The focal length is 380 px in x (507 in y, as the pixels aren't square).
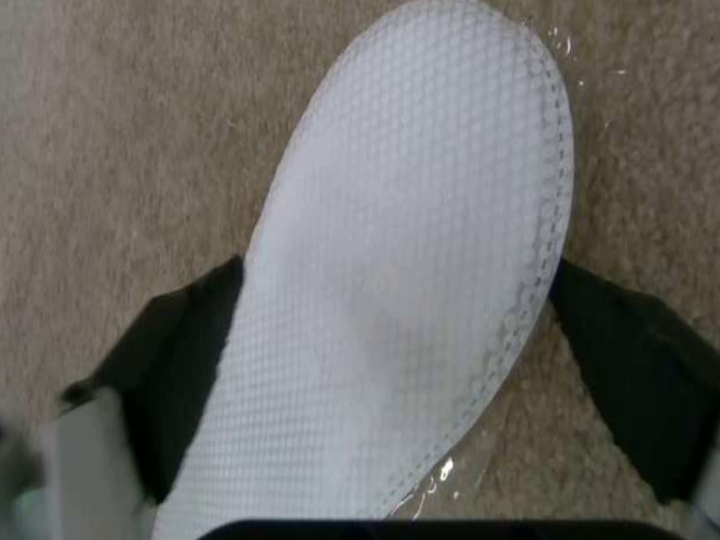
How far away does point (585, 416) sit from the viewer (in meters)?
0.125

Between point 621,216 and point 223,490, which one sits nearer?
point 621,216

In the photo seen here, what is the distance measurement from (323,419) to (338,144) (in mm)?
90

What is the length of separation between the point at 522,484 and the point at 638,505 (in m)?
0.033

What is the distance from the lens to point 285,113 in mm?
199

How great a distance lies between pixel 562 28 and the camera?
0.444 feet

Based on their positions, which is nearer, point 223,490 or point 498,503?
point 498,503

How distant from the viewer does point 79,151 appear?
12.19 inches

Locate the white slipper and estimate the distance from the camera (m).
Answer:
[408, 249], 0.147 m

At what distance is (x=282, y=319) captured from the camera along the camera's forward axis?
180 mm

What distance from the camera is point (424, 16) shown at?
154 millimetres

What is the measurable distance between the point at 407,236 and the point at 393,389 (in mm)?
45

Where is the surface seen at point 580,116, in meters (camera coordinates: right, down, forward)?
(0.076, -0.040, 0.131)

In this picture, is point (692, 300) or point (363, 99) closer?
point (692, 300)

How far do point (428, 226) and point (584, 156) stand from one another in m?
0.056

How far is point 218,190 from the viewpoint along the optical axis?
221mm

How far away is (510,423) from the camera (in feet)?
0.445

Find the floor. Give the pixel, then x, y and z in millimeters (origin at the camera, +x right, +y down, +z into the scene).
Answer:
(104,148), at (-195, -70, 290)

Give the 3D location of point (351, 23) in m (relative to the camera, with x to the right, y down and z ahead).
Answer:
(-0.004, -0.088, 0.181)
